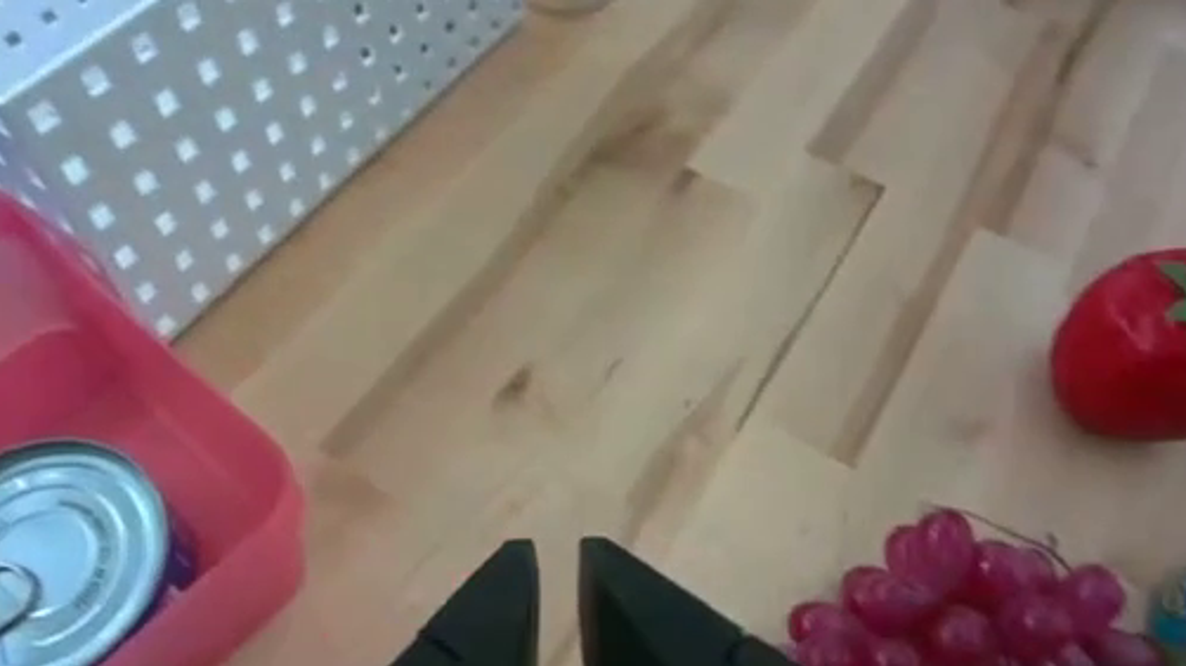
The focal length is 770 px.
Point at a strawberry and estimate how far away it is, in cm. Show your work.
Position in the image: (1149, 334)
Edge pixels: (1145, 253), (1145, 440)
Size in the image = 440 - 253 = 187 px
Real size ≈ 6.7 cm
Depth = focal length × real size / size in the image = 770 × 6.7 / 187 = 27.6 cm
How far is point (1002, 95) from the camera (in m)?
0.402
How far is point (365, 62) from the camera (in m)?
0.333
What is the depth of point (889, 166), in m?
0.375
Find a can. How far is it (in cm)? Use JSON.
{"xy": [41, 563], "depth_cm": 24.1}
